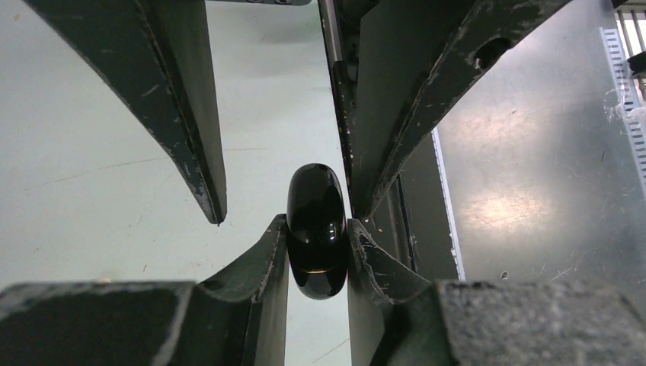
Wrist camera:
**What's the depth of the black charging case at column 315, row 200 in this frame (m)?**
0.125 m

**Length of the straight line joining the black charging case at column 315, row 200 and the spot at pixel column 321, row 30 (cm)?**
38.5 cm

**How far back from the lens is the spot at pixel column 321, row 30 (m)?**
0.444 m

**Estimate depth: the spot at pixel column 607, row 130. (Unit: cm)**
51.2 cm

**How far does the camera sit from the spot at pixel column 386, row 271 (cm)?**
8.7 cm

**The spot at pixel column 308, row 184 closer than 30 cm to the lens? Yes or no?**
yes

